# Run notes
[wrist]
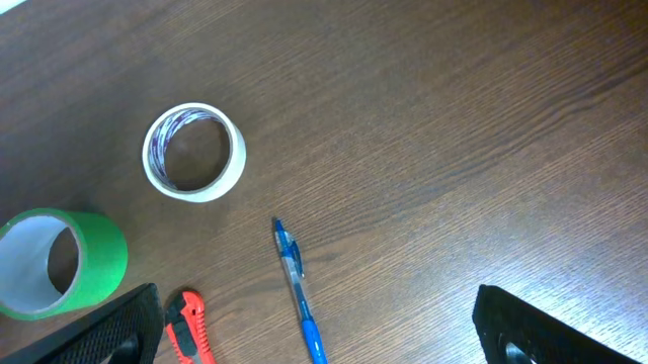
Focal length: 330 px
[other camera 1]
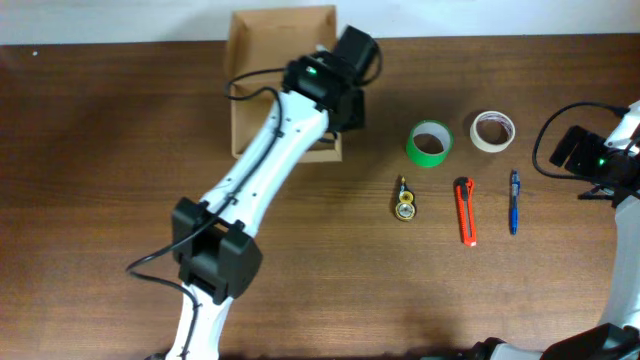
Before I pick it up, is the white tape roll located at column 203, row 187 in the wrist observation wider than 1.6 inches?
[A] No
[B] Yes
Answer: [B] Yes
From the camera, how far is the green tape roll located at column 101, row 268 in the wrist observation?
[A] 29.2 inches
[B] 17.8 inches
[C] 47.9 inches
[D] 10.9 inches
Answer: [D] 10.9 inches
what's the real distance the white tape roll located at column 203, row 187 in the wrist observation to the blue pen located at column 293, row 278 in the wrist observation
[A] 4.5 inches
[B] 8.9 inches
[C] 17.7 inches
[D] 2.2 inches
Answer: [A] 4.5 inches
